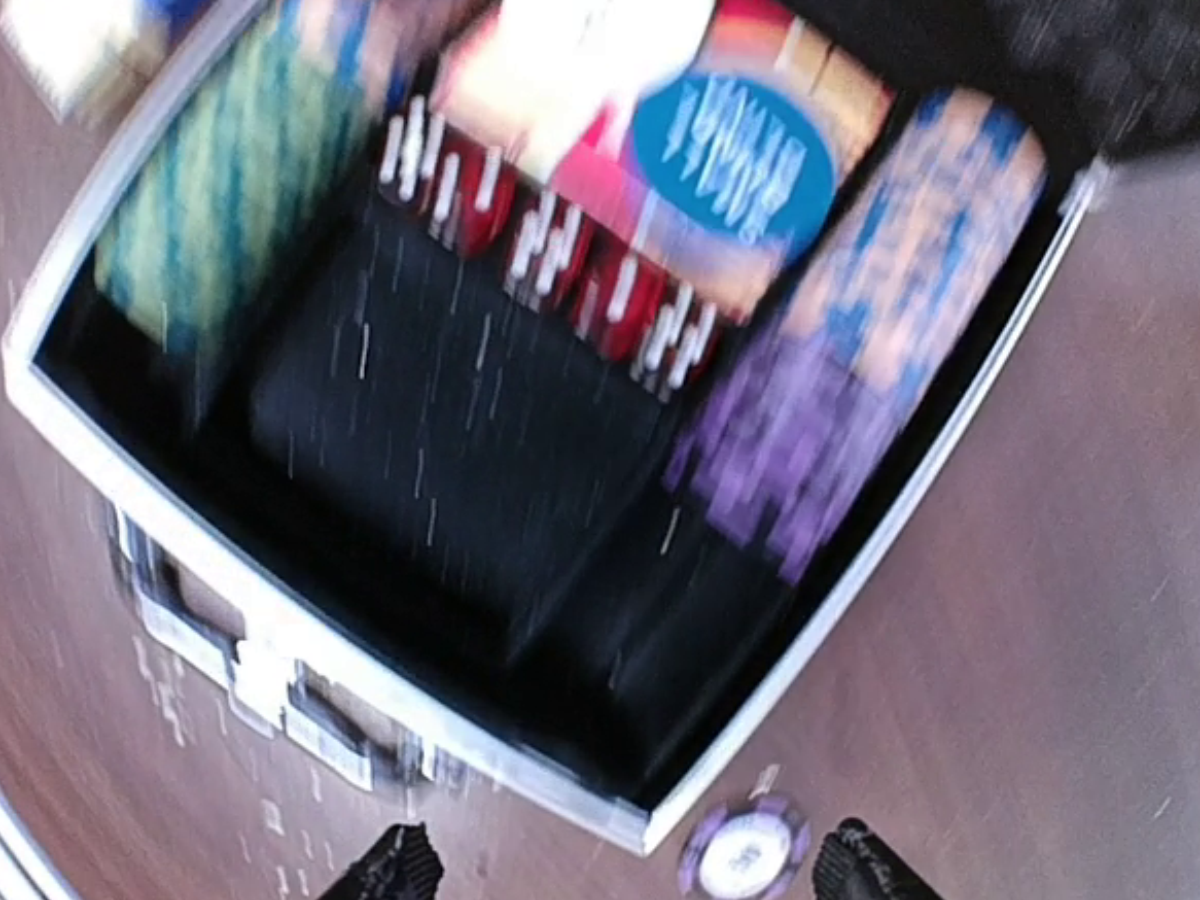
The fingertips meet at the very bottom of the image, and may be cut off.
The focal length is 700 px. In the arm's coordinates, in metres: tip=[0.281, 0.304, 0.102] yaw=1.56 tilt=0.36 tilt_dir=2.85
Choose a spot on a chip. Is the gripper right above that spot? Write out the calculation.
Chip: at (744, 853)
Going straight down, the gripper lands at: (595, 697)
Gap right in the picture ≈ 0.044 m
Gap up in the picture ≈ -0.063 m
Picture right, in the arm's axes = (cos(yaw), sin(yaw)) = (cos(1.56), sin(1.56)) = (0.011, 1.000)
Picture up, in the arm's axes = (-sin(yaw), cos(yaw)) = (-1.000, 0.011)
Move = gap right × picture right + gap up × picture up = 0.044 × (0.011, 1.000) + (-0.063) × (-1.000, 0.011) = (0.063, 0.043) m
Goal = tip + move = (0.281, 0.304) + (0.063, 0.043) = (0.344, 0.347) m
Length of the move = √(0.063² + 0.043²) = 0.076 m
Lined up (within 0.02 m)? 0.076 ≥ 0.02, so no
